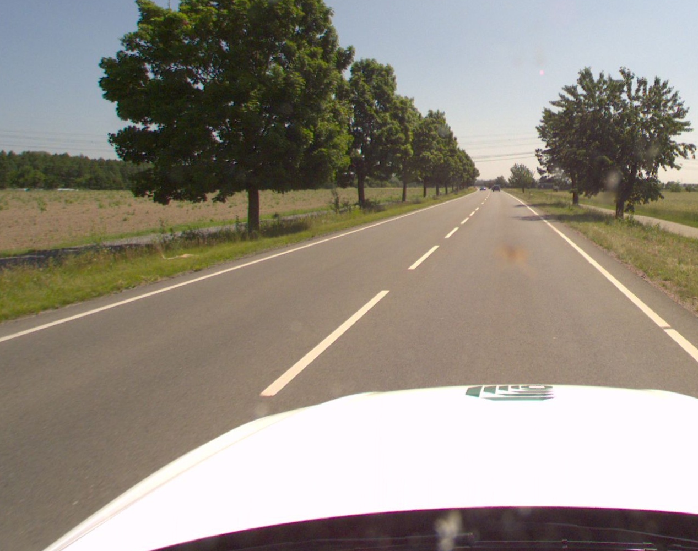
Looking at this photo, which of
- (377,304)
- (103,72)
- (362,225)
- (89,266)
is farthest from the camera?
(362,225)

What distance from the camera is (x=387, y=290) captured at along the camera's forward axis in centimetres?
814

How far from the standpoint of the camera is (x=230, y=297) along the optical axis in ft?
27.4

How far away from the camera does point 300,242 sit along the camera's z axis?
16157 millimetres

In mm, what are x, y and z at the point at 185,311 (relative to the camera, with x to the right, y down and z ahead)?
(-1908, 383, 7723)

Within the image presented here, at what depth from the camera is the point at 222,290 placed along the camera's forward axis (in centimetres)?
899

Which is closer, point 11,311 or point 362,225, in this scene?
point 11,311

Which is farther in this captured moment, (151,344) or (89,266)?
(89,266)

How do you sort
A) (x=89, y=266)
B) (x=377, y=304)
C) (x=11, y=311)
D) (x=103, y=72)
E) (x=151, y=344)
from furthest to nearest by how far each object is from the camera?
(x=103, y=72) > (x=89, y=266) > (x=11, y=311) > (x=377, y=304) > (x=151, y=344)

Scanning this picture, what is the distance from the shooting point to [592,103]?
2218 cm

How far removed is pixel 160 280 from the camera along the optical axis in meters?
10.6

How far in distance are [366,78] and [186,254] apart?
78.2 ft

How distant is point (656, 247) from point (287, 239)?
10426mm

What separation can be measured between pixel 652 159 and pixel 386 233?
46.0 ft

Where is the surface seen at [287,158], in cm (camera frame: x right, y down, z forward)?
(-197, -398, 1926)

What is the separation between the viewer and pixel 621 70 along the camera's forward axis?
76.1ft

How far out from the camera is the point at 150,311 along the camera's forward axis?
25.9 feet

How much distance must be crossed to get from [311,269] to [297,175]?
35.0 ft

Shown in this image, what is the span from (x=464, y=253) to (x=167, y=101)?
42.4 feet

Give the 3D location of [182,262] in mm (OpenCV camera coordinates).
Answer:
(-3140, -335, 12242)

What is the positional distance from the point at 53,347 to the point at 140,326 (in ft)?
2.94

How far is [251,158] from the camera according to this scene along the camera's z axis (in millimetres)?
18884

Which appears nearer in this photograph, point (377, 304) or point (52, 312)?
point (377, 304)
